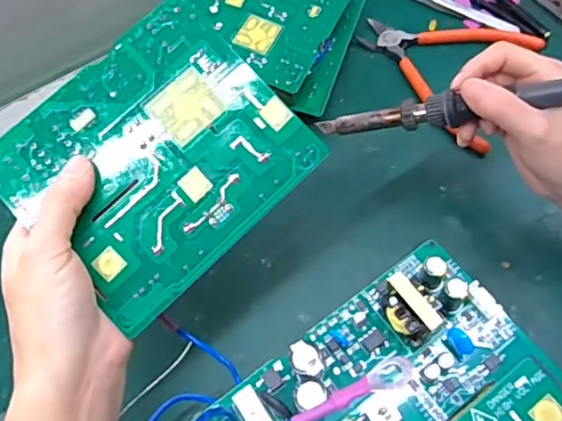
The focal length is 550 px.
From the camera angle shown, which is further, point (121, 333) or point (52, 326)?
point (121, 333)

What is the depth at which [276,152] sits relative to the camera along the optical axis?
0.274 m

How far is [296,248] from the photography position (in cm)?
39.2

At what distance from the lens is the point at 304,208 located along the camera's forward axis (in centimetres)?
40.1

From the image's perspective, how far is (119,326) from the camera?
26.6cm

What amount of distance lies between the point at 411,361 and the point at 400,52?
29.7 centimetres

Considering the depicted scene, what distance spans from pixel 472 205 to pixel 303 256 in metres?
0.130

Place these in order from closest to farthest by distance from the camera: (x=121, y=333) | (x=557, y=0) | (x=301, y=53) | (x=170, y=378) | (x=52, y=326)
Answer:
(x=52, y=326), (x=121, y=333), (x=170, y=378), (x=301, y=53), (x=557, y=0)

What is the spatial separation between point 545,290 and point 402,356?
7.33 inches

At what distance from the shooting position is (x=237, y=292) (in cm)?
38.2

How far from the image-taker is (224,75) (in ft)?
0.904

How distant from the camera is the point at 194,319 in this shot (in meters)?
0.372

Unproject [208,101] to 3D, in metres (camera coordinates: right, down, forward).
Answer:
(-0.036, -0.055, 0.274)

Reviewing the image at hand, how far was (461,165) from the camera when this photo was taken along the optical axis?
417 millimetres

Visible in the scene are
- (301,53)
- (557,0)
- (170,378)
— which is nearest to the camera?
(170,378)

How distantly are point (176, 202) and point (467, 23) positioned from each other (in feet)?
1.097

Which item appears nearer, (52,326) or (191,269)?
(52,326)

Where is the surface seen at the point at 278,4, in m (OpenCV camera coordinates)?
(-0.001, -0.164, 0.428)

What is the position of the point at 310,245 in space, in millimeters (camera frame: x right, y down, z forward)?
(22, 23, 393)

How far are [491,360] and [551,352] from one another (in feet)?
0.516

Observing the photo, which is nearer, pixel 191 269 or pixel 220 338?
pixel 191 269

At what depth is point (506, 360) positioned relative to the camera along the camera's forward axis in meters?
0.229

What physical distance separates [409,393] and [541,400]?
0.169 ft
